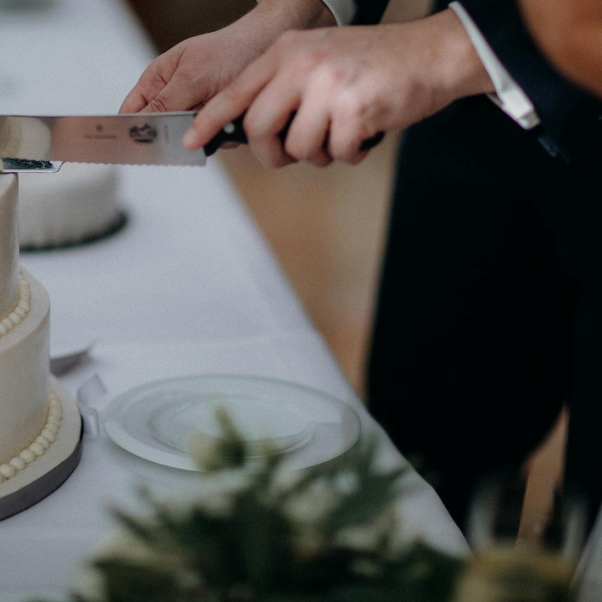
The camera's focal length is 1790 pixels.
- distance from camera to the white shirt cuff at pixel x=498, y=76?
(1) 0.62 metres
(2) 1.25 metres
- (2) 1.25 metres
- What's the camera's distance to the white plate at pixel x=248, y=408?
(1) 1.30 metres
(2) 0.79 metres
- (1) 1.30 metres
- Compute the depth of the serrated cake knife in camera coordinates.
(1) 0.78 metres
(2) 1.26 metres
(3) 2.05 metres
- (2) 1.26 metres
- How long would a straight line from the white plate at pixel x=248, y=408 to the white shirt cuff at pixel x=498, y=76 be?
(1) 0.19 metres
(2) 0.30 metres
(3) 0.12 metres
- (2) 0.30 metres
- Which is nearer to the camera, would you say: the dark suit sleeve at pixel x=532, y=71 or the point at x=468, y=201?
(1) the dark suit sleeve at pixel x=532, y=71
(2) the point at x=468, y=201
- (1) the dark suit sleeve at pixel x=532, y=71
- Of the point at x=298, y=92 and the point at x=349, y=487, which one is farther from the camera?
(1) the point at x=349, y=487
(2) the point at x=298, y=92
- (2) the point at x=298, y=92
